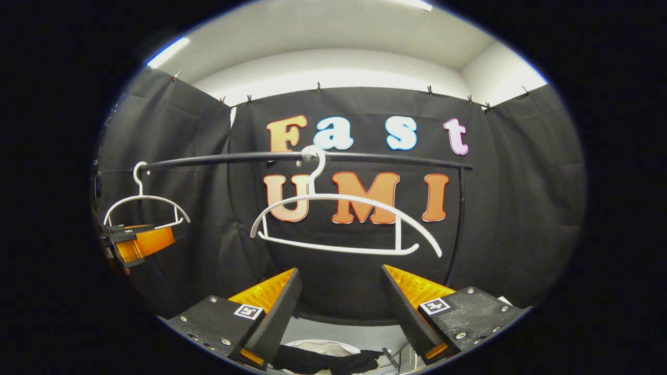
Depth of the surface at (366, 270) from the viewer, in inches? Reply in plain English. The depth of the surface at (366, 270) is 38.6 in.
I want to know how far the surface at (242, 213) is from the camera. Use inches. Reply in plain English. In this image, the depth of the surface at (242, 213) is roughly 41.8 in.
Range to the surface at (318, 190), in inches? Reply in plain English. The surface at (318, 190) is at a depth of 39.7 in.
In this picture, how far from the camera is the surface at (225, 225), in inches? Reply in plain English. In camera coordinates, the surface at (225, 225) has a depth of 38.9 in.
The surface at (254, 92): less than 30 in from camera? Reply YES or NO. NO.
